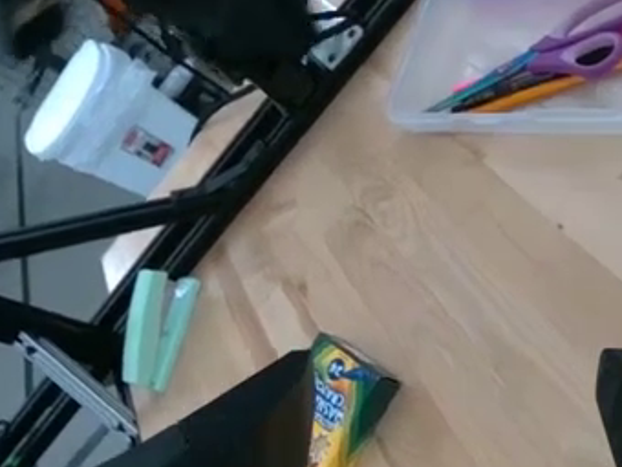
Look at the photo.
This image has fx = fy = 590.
Across and up/down, how far is the yellow-green crayon box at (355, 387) from where the TCP is pointing? left: 40 millimeters, then down: 161 millimeters
Determine if the end effector, advanced 100 millimeters along its pointing direction, would still be short of the yellow-green crayon box. yes
